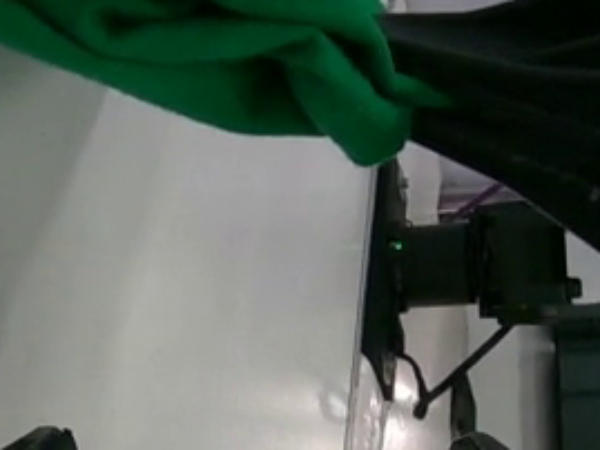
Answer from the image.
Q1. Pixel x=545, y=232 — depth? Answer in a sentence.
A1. The distance between the lens and pixel x=545, y=232 is 58.5 centimeters.

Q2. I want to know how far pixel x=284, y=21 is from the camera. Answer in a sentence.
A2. Measured from the camera, pixel x=284, y=21 is 15.1 centimeters away.

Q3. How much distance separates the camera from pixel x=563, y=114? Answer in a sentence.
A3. The depth of pixel x=563, y=114 is 16.8 centimeters.

